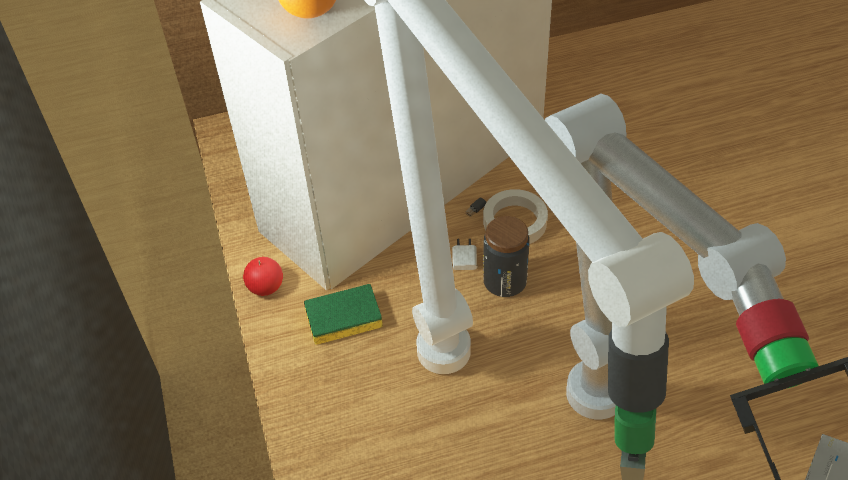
Seen from the camera, of the plug at column 464, row 256 and the surface at column 198, row 242 the further one is the surface at column 198, row 242.
Along the camera's viewing axis, the surface at column 369, row 457 is five feet out.
From the look of it, the jar at column 506, row 256 is five feet from the camera.
The surface at column 315, row 364 has a depth from the camera of five feet.
In this image, the depth of the surface at column 560, row 118 is roughly four feet.
In this image, the depth of the surface at column 419, row 360 is roughly five feet.
The sponge at column 343, row 314 has a depth from the camera of five feet.
